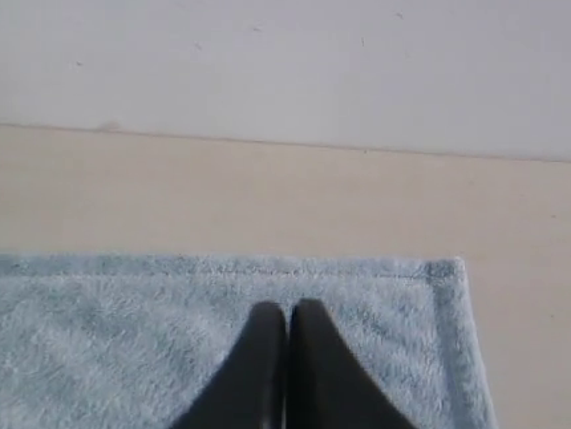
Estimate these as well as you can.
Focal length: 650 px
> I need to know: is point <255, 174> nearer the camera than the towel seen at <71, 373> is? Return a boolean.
False
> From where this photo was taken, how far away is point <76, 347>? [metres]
~0.404 metres
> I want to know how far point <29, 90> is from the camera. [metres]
~0.544 metres
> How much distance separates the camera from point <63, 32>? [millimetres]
~499 millimetres
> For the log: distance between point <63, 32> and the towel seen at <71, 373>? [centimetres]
~26.0 centimetres
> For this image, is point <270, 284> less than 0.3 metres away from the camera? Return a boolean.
False
